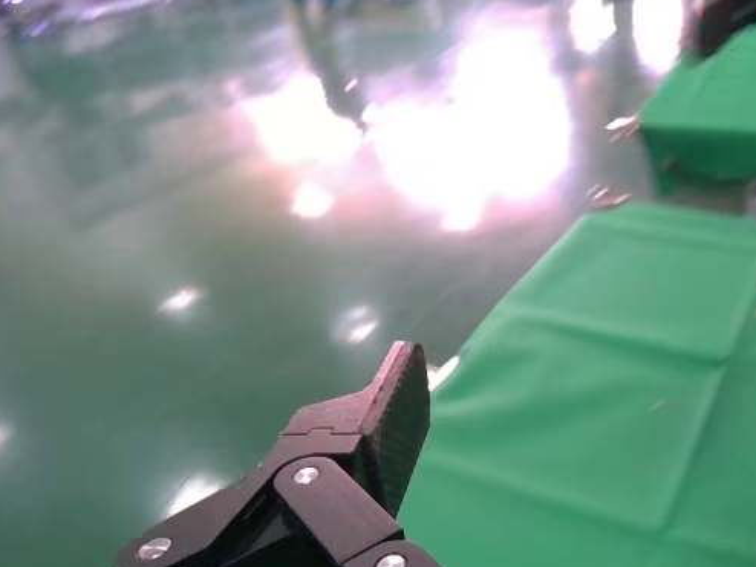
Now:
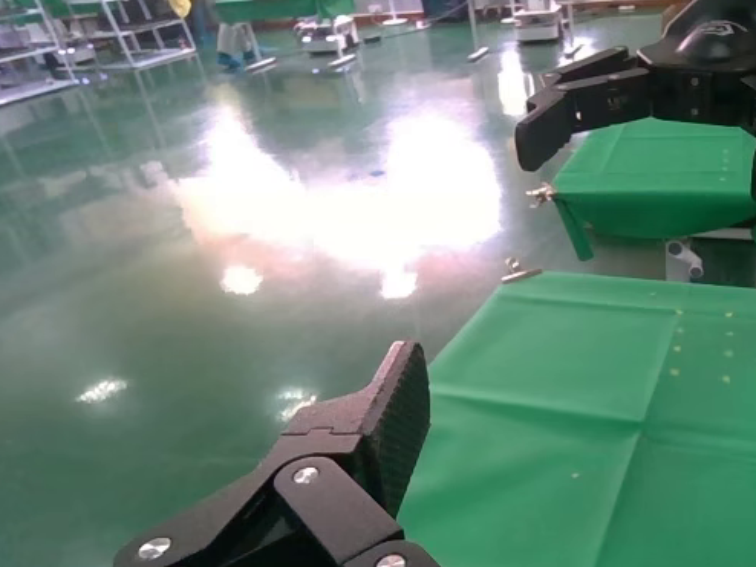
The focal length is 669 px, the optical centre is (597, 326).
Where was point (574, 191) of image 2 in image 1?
[660, 124]
